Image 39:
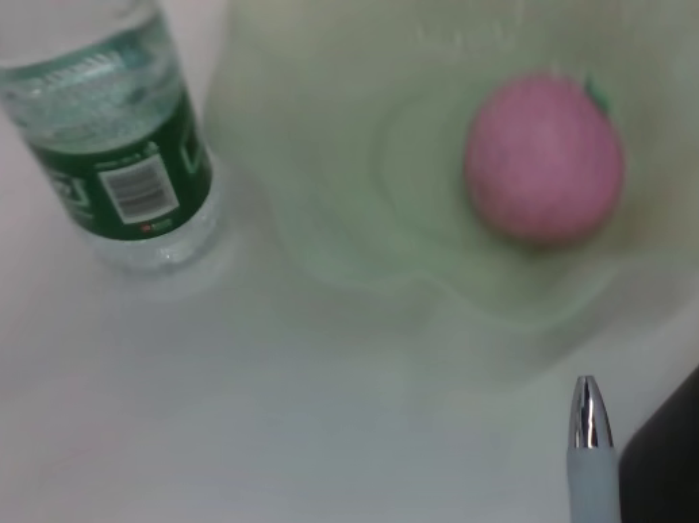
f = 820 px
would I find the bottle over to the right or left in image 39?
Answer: Left.
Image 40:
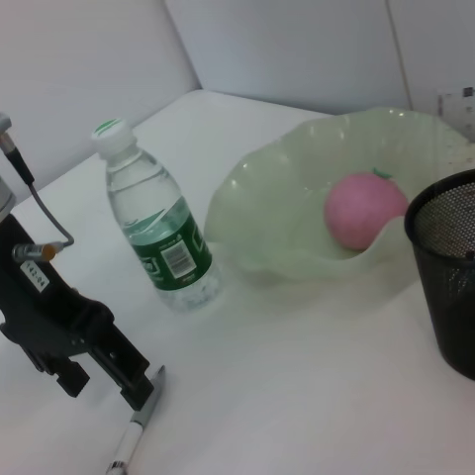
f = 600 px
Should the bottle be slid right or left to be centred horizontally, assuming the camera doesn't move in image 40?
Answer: Right.
